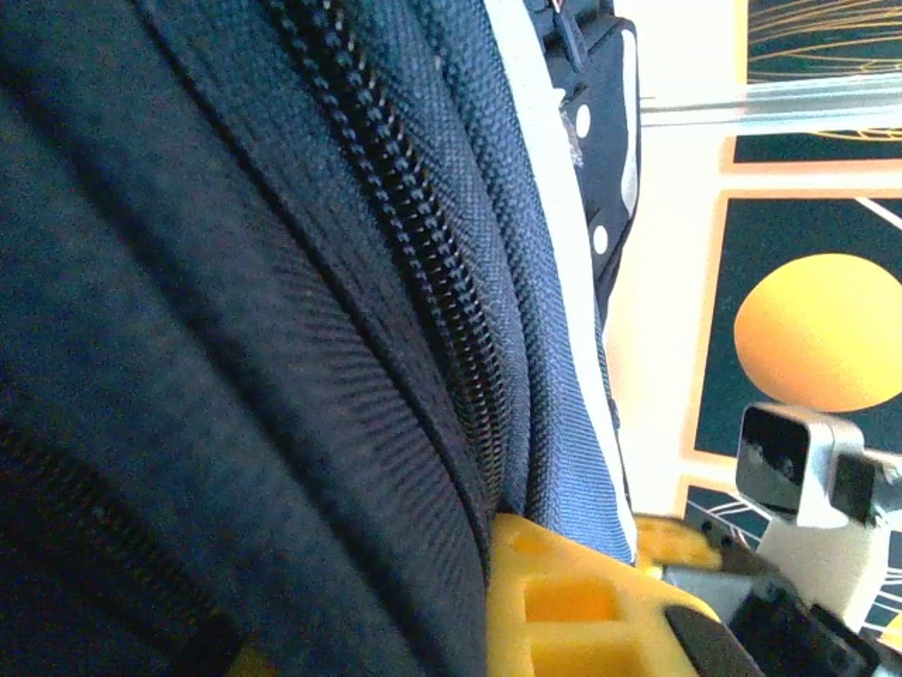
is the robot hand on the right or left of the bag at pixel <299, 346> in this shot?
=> right
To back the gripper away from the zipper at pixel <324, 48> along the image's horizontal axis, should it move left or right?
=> right
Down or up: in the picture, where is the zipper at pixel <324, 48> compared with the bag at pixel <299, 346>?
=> up
